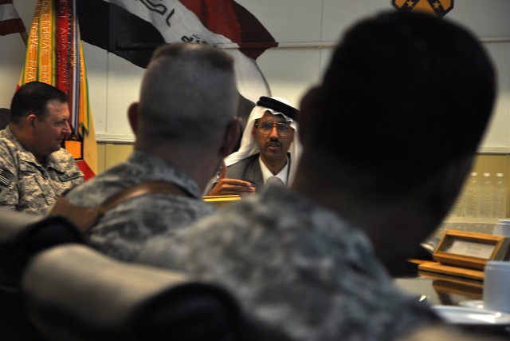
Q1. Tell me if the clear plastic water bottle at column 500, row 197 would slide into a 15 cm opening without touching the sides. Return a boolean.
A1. true

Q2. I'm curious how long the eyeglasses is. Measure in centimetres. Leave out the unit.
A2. 13

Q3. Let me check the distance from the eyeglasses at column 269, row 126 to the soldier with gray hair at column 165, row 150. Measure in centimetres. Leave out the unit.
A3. 201

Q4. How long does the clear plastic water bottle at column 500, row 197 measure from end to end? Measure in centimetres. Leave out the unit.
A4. 21

